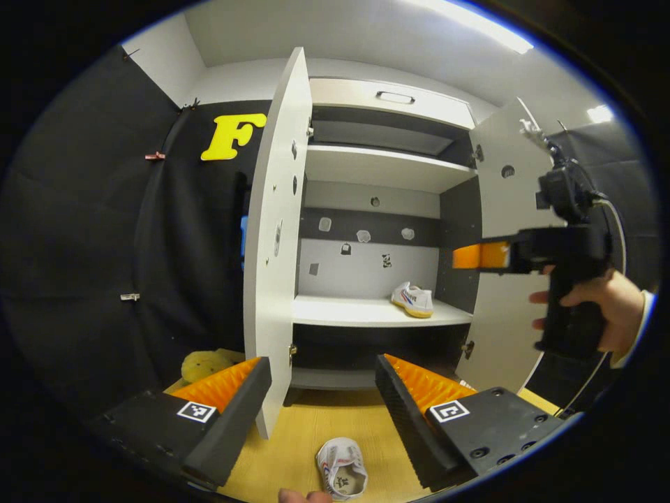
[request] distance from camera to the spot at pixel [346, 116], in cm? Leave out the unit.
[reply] 53.0
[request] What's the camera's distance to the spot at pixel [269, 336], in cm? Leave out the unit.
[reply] 27.5
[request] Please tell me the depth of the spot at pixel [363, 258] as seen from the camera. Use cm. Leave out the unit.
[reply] 74.8
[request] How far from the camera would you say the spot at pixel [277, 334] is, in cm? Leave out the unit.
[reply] 32.5
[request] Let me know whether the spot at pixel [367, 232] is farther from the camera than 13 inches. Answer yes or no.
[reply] Yes
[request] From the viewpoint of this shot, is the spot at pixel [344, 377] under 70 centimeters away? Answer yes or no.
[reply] Yes
